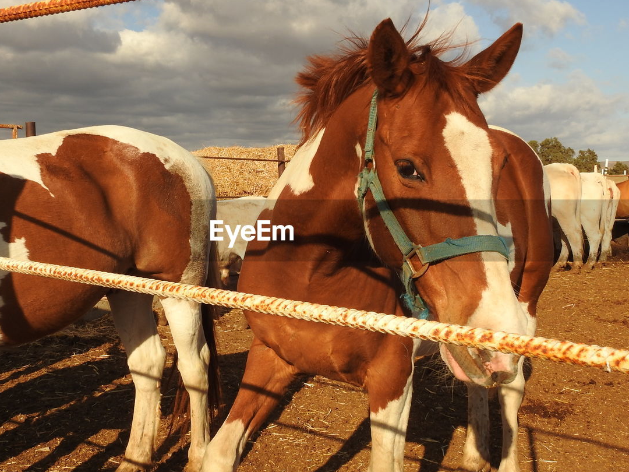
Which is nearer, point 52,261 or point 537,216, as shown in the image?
point 52,261

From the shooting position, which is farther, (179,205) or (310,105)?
(179,205)

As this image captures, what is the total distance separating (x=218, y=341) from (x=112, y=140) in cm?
340

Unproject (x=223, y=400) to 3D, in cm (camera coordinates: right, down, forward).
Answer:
(-76, 137, 419)

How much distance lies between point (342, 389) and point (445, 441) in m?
1.14

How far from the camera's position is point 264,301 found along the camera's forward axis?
3.43 feet

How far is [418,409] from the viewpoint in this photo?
4205 mm

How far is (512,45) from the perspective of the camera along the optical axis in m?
1.84

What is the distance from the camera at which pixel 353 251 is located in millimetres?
2137

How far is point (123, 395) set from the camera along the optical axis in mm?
4354

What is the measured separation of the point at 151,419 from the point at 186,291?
94.4 inches

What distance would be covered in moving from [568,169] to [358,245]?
36.2 feet

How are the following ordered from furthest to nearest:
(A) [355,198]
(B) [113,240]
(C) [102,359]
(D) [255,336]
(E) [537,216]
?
1. (C) [102,359]
2. (E) [537,216]
3. (B) [113,240]
4. (D) [255,336]
5. (A) [355,198]

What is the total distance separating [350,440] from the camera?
11.9 feet

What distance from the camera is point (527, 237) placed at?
3.38 meters

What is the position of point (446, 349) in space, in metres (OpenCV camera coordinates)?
(0.41, 0.35, 1.58)

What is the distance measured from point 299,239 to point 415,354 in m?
0.81

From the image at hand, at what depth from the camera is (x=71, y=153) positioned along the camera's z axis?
294 centimetres

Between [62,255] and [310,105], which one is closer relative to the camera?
[310,105]

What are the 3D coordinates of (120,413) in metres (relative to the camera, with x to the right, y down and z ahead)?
(-1.56, 1.42, 4.01)

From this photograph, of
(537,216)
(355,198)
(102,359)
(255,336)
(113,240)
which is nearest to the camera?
(355,198)

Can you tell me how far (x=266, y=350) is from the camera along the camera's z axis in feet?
7.37

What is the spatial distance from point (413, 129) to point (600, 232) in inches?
470
